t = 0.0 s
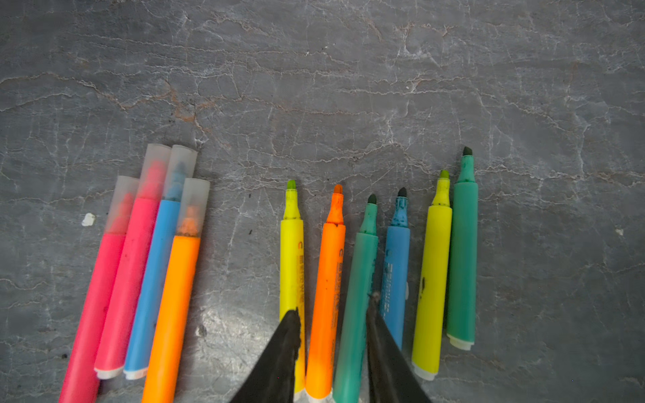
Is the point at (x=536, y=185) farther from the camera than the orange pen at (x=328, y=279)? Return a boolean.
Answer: True
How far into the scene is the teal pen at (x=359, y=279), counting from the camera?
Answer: Estimated at 14.1 cm.
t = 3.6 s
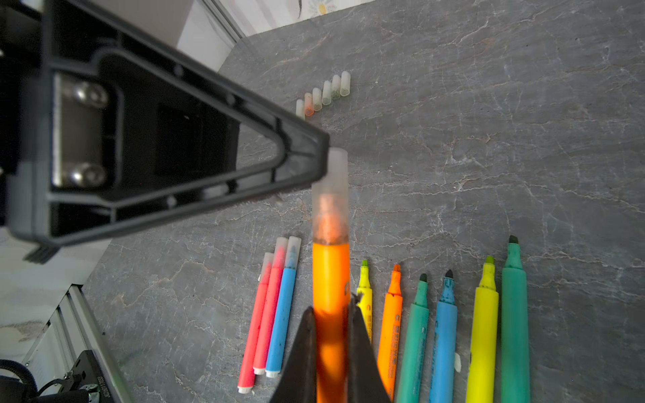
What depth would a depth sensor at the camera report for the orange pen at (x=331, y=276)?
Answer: The depth is 8.6 cm.
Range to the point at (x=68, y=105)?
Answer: 6.3 cm.
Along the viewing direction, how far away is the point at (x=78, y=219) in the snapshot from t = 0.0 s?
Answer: About 15.7 cm from the camera.
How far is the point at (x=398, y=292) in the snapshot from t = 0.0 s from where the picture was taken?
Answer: The depth is 14.0 cm.
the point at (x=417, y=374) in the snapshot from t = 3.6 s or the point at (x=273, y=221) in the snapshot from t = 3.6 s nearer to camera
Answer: The point at (x=417, y=374) in the snapshot from t = 3.6 s, by the look of it.
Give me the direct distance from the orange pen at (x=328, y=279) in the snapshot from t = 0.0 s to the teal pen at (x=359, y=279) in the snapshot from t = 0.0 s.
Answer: I get 2.0 cm.
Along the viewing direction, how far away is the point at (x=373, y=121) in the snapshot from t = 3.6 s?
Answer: Roughly 31.3 cm from the viewpoint.
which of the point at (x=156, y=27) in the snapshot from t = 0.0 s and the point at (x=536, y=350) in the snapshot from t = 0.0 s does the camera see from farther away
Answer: The point at (x=156, y=27) in the snapshot from t = 0.0 s lies farther out.
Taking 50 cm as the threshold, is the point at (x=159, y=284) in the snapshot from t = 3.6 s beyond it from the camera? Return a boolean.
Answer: False
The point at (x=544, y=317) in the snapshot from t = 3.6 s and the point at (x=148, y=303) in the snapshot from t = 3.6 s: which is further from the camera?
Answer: The point at (x=148, y=303) in the snapshot from t = 3.6 s, I'd say.
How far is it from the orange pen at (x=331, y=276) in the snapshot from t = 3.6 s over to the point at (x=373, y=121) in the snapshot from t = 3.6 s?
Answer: 26.3 cm or so.
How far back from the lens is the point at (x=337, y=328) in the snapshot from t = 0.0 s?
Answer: About 14.7 cm from the camera.
